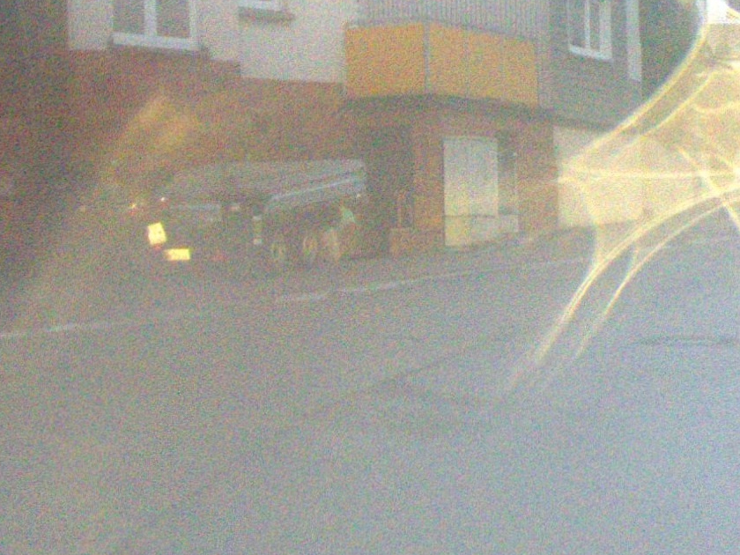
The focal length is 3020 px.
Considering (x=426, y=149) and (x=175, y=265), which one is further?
(x=426, y=149)

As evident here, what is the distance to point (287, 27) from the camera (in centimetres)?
3803

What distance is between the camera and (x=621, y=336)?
20.8 meters

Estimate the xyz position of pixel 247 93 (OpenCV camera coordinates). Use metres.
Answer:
(-1.41, -2.10, 34.82)

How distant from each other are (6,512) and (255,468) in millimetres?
1854

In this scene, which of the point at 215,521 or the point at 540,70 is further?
the point at 540,70

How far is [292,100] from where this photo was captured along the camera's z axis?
38.1 m

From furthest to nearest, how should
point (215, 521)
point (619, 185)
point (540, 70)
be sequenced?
point (619, 185) > point (540, 70) > point (215, 521)

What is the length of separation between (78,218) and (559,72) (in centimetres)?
1274

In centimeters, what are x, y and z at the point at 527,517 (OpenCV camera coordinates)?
(62, 95, 1199)

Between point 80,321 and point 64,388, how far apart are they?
20.6 feet

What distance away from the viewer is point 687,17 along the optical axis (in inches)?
2306

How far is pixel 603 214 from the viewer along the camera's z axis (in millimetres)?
43667

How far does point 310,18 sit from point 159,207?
9.08 m

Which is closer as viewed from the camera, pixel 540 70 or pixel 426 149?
pixel 426 149

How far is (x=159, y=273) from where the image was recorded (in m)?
29.8

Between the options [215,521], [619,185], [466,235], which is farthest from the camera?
[619,185]

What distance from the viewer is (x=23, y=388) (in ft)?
55.0

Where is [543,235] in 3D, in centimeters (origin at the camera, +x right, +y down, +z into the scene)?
(218, -52, 3797)

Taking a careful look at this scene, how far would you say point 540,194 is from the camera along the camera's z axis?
3987cm

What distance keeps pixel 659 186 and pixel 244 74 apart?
42.8ft

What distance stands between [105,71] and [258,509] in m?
21.6

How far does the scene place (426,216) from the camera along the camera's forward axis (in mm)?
38111
